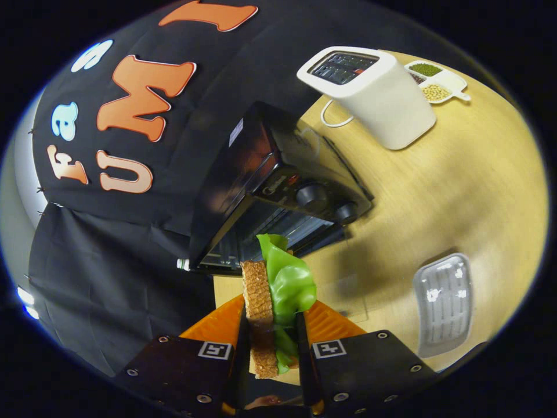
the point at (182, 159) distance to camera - 668 mm.
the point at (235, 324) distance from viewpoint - 87 mm.
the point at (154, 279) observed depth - 814 mm.
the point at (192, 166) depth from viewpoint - 716 mm.
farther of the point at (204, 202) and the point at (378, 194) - The point at (204, 202).
